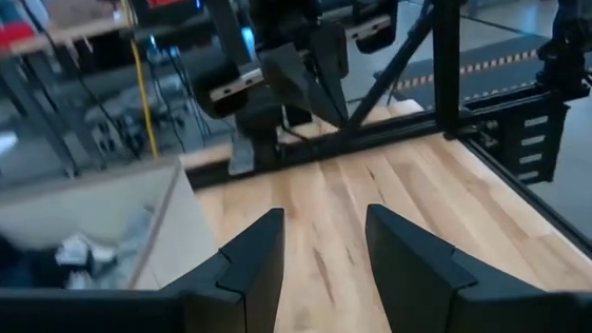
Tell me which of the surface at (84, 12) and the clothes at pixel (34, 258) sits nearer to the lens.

The clothes at pixel (34, 258).

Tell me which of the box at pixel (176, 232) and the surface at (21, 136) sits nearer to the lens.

The box at pixel (176, 232).

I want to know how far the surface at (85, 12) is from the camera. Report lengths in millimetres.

2575 mm.

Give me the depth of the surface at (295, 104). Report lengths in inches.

11.4 in.

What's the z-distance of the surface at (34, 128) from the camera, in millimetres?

2983 mm.

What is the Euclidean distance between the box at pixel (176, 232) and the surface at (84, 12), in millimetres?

2978 mm.

